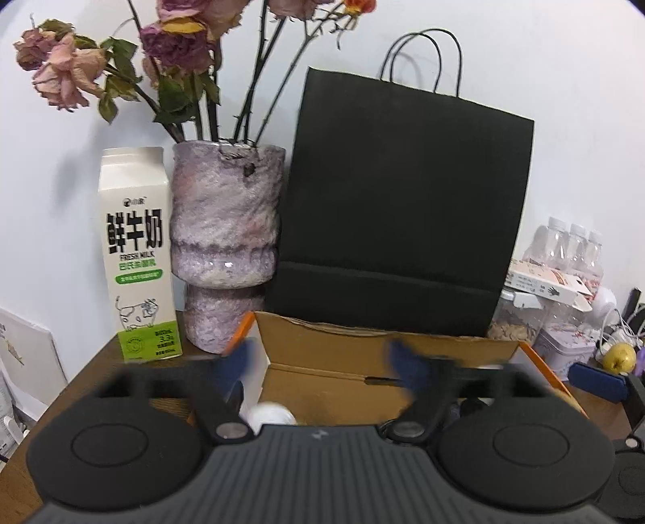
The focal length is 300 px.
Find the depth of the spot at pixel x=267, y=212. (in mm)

295 millimetres.

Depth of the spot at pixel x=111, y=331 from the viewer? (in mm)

468 millimetres.

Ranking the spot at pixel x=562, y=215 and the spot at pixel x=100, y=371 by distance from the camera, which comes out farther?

The spot at pixel x=562, y=215.

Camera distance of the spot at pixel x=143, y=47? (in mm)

153 millimetres.

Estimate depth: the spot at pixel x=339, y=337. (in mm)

312 millimetres.

